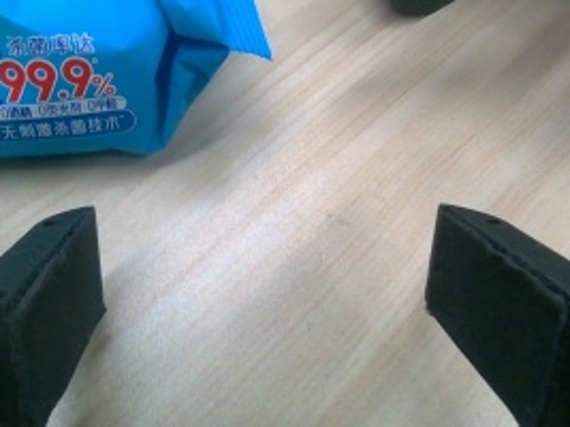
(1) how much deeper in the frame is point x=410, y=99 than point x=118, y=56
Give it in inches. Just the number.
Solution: 2.5
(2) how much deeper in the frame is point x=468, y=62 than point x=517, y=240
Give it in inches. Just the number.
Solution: 3.7
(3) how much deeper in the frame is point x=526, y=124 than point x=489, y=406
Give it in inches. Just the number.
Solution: 1.9
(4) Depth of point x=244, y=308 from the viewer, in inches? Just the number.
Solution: 4.6
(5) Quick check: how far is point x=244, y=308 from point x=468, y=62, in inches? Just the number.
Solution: 4.9
